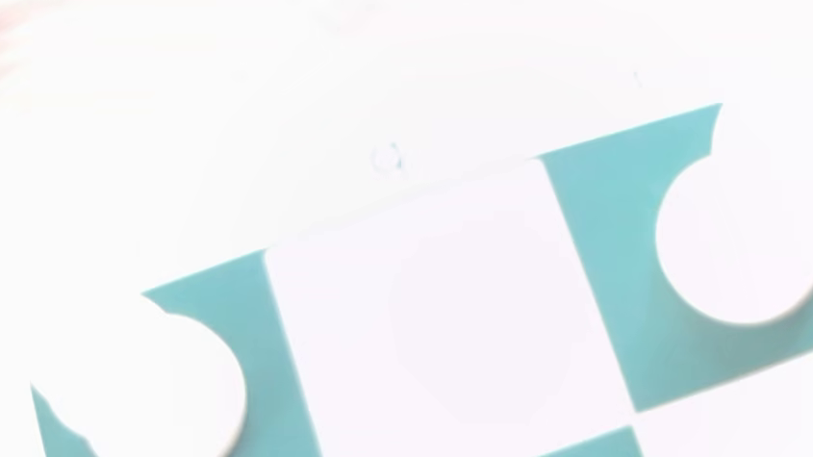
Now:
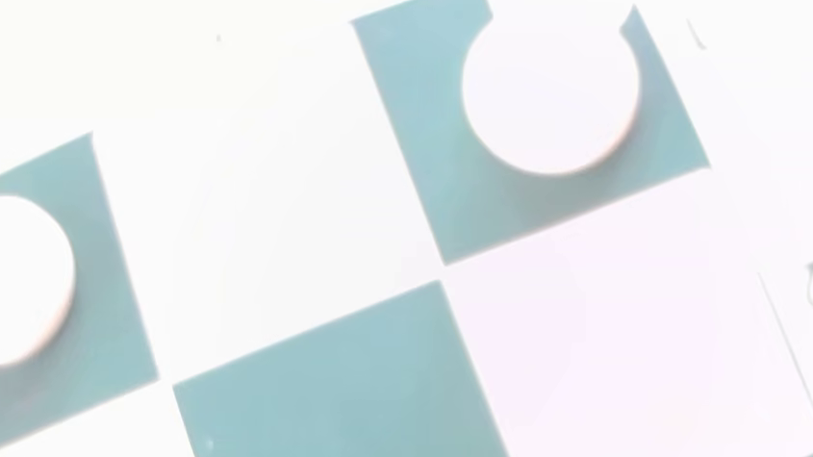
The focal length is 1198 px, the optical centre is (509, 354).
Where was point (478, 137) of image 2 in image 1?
[671, 283]
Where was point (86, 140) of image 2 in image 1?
[257, 257]
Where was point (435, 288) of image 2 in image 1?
[626, 433]
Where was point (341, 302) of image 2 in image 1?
[530, 444]
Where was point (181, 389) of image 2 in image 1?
out of view
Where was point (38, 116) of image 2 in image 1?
[202, 227]
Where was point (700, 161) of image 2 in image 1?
out of view
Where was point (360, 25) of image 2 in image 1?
[549, 160]
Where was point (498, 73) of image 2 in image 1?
[696, 220]
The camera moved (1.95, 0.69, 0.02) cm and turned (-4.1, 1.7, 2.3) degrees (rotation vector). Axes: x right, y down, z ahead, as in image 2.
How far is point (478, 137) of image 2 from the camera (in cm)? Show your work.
Match in image 1: (671, 283)
Lens distortion: small
Without the rotation = (671, 283) rotated by (4.1, -1.7, -2.3) degrees = (631, 191)
Disparity in x = 631 − 478 = 153 px
Pixels from centre = 631 − 509 = 122 px
Depth = (focal length × move right − pixels from centre × move ahead) ÷ disparity = (1198 × 1.95 − 122 × 0.02) ÷ 153 = (2336.1 − 2.44) ÷ 153 = 2333.66 ÷ 153 = 15.3 cm
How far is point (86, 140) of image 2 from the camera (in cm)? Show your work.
Match in image 1: (257, 257)
Lens distortion: too large to triangulate
Depth ≈ 15.2 cm
